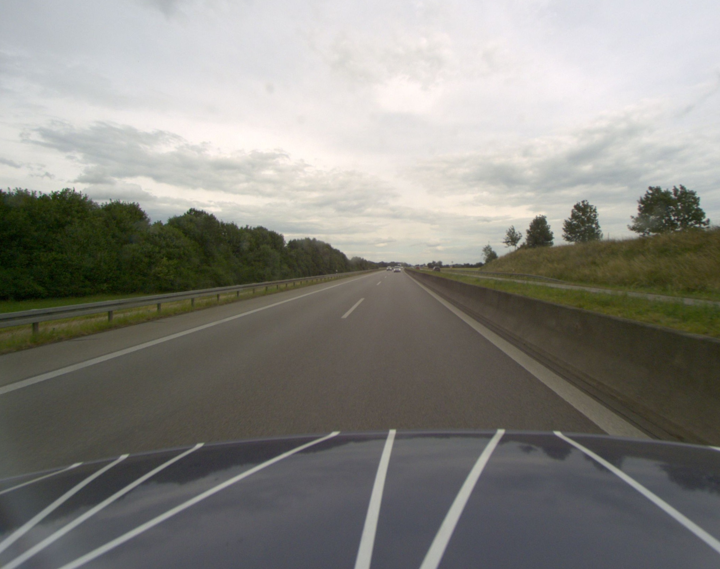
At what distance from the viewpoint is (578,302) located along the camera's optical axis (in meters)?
5.85

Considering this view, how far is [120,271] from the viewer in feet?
162

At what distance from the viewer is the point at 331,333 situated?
27.2 feet

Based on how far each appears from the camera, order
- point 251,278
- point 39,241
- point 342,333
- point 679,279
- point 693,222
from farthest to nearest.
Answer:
point 251,278 → point 39,241 → point 693,222 → point 679,279 → point 342,333

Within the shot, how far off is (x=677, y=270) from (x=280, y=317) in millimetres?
27660

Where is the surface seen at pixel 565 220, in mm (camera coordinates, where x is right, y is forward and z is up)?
(32991, 47398, 10142)

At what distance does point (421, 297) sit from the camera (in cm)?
1609

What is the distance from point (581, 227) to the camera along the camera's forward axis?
45.1 meters

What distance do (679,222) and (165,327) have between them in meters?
45.0

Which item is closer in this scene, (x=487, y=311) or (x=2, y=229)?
(x=487, y=311)

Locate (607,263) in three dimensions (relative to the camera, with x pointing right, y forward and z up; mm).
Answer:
(25252, 29912, 2079)

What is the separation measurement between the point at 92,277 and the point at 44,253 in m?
5.64

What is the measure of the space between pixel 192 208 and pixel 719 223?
91.4m

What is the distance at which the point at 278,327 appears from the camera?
31.4 feet

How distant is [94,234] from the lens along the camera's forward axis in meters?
48.5

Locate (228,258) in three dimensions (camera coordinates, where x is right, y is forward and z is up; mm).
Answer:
(-30195, 79115, 6285)

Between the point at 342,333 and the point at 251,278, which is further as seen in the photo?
the point at 251,278

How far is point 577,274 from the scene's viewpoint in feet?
106

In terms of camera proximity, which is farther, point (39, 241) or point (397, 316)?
point (39, 241)

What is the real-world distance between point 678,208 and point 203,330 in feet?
139

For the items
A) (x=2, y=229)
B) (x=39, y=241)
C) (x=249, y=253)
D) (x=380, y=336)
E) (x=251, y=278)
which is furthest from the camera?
(x=249, y=253)

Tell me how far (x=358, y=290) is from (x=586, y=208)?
145ft

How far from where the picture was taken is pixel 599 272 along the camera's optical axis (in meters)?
29.7
